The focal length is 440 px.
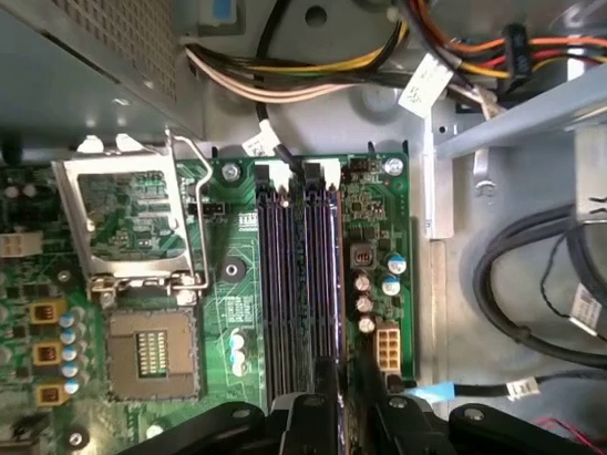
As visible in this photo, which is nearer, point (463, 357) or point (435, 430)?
point (435, 430)

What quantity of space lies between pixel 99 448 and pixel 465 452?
17.2cm

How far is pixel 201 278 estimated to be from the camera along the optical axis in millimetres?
192

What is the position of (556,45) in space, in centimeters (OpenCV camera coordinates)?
(10.3, -7.4, 17.5)

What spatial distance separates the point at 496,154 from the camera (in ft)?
0.673

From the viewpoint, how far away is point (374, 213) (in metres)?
0.194

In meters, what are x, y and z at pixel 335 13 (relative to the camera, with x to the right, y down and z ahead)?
(0.014, -0.098, 0.201)

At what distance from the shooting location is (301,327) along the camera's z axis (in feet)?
0.625

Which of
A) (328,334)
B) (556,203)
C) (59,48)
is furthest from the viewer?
(556,203)

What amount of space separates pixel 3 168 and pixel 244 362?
0.135 meters

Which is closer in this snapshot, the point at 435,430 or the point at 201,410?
the point at 435,430

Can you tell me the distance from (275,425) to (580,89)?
0.333 ft

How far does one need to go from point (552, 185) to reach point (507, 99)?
58mm

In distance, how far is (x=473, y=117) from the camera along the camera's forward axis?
0.196 m

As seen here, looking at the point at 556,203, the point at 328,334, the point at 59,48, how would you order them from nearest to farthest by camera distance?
the point at 59,48 → the point at 328,334 → the point at 556,203

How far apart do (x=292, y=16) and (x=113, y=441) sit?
21.1 cm

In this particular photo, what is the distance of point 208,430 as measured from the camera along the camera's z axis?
3.73 inches

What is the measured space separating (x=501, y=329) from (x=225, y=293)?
12.9cm

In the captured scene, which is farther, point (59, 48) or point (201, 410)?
point (201, 410)

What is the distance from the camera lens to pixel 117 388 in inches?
7.73

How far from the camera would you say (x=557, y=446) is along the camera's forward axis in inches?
3.40

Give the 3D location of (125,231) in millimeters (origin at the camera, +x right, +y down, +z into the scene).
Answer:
(-78, 2, 194)

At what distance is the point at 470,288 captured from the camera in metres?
0.209
